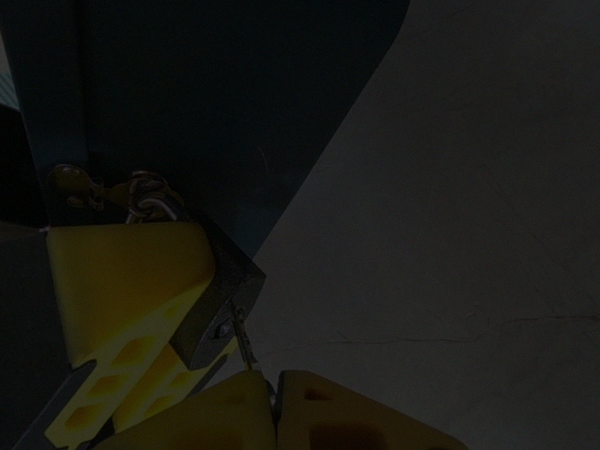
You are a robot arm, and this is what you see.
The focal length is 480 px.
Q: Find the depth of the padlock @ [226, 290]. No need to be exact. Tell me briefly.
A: The depth is 115 millimeters.
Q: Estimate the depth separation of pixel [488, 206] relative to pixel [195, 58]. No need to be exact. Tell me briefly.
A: I'd say 72 millimeters.
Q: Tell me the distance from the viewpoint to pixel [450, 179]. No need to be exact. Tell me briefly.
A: Approximately 178 millimeters.
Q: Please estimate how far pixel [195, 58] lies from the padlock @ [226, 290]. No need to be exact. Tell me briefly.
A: About 53 millimeters apart.
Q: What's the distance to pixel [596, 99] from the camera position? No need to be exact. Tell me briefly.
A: Somewhere near 144 millimeters.
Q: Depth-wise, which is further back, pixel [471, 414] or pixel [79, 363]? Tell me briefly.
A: The more distant is pixel [471, 414].
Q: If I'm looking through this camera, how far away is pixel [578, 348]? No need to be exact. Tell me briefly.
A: Somewhere near 143 millimeters.
